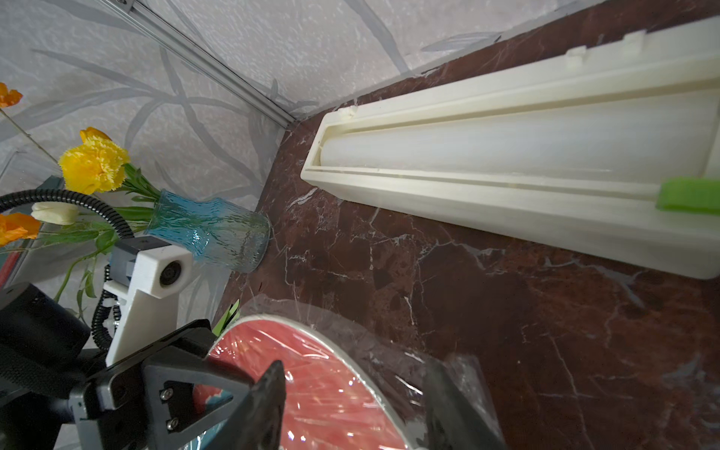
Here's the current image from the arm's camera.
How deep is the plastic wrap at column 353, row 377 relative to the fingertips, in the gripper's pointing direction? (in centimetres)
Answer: 1.7 cm
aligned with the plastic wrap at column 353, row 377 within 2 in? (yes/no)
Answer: Yes
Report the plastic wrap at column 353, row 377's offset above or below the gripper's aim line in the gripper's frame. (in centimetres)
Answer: Down 2.8 cm
